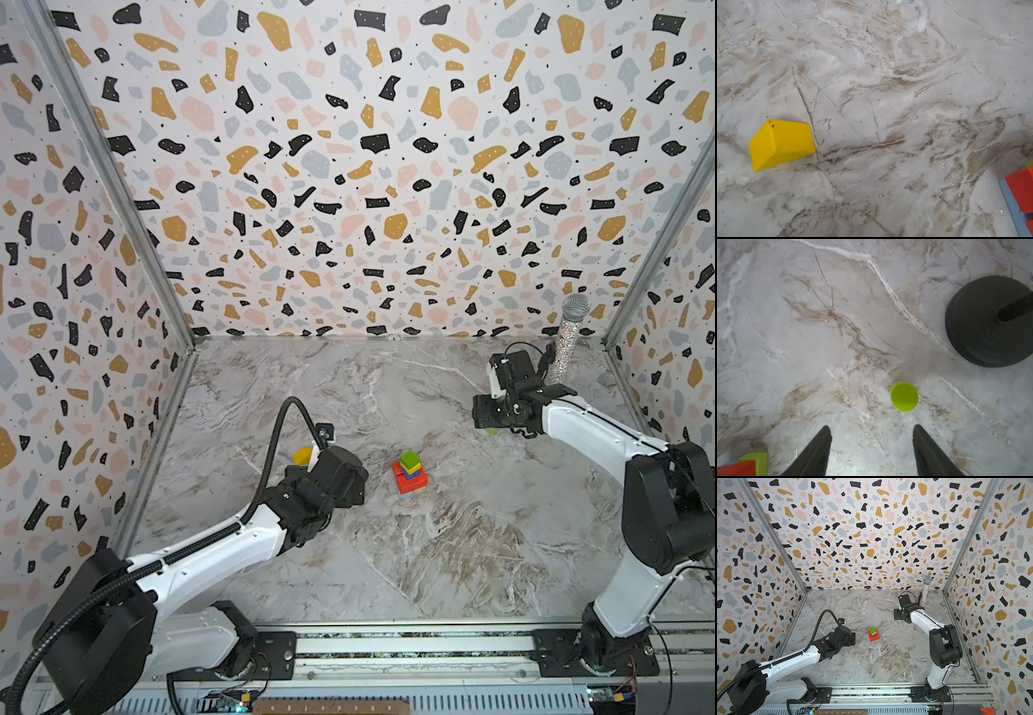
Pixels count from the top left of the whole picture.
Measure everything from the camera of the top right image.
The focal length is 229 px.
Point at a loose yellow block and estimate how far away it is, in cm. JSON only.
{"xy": [781, 144], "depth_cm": 19.0}
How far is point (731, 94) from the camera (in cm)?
23.5
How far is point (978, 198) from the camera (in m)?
0.201
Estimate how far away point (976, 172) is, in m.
0.208
